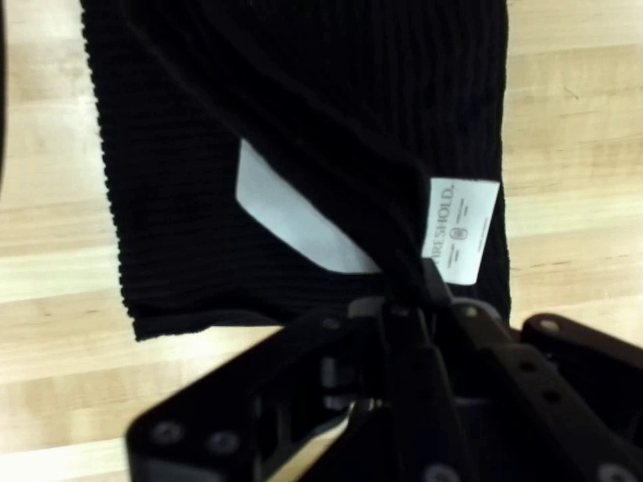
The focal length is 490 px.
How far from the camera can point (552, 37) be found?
0.858ft

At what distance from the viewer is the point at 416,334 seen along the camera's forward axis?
0.384ft

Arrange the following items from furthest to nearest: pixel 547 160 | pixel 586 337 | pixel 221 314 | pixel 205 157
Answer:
pixel 547 160 → pixel 221 314 → pixel 205 157 → pixel 586 337

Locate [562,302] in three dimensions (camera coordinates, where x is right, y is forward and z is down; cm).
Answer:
(15.7, 32.0, 4.0)

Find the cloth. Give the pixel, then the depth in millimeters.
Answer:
(179, 221), 243 millimeters

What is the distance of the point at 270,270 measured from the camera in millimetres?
263

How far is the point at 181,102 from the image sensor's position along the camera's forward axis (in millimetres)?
226

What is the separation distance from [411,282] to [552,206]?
7.34 inches

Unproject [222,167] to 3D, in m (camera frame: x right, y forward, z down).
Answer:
(-0.048, 0.236, -0.036)

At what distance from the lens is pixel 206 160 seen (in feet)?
0.771

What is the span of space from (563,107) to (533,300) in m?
0.121

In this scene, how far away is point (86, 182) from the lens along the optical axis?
259 millimetres

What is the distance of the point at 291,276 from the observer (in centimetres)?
26.7

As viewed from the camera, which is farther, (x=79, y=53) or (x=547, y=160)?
(x=547, y=160)

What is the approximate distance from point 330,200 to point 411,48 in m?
0.122

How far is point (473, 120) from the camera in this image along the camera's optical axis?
257 millimetres

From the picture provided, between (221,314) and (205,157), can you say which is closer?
(205,157)

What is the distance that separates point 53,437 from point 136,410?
54 mm

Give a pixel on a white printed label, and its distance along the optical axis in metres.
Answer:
[461,227], 0.171 metres
